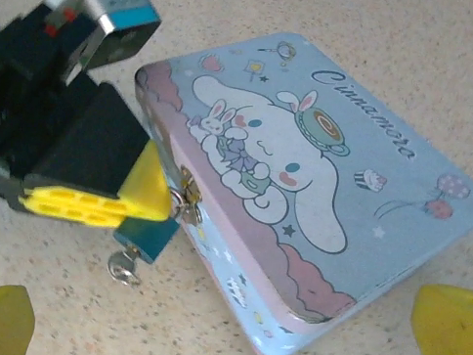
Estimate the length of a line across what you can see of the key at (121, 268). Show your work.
Real size ≈ 1.3 cm
Edge pixels: (109, 269), (135, 267)
Apparent size = √((135 - 109)² + (269 - 267)²) = 26 px
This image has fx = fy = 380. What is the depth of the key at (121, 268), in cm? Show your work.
Distance from the camera = focal length × real size / apparent size = 380 × 1.3 / 26 = 19.0 cm
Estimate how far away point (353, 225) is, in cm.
18.2
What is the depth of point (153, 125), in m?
0.23
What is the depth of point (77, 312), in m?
0.23
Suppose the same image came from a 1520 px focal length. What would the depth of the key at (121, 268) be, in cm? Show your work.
Distance from the camera = focal length × real size / apparent size = 1520 × 1.3 / 26 = 76.0 cm
